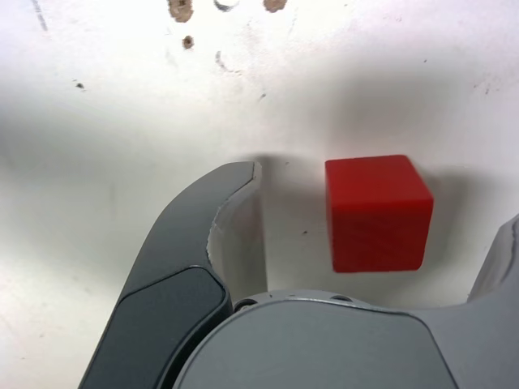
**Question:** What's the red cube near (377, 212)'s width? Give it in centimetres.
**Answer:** roughly 4.0 cm

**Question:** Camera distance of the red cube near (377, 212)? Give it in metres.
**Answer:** roughly 0.126 m

